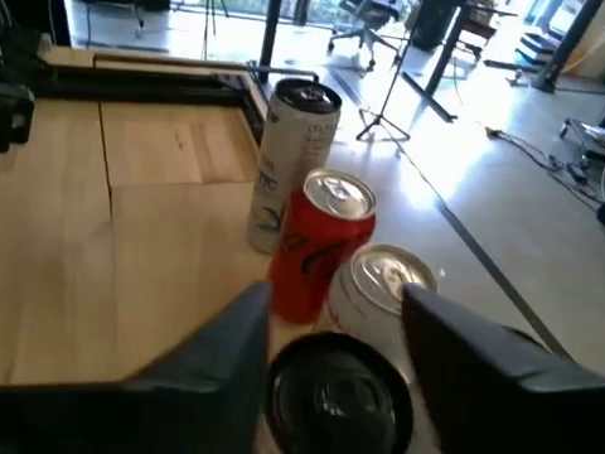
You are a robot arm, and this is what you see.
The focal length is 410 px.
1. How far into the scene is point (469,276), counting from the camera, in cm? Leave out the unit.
181.4
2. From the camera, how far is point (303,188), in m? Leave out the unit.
0.284
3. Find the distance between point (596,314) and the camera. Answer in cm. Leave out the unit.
181.4
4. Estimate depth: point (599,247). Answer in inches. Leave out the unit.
87.9
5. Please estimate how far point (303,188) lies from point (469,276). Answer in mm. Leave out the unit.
1720
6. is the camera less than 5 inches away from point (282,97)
no
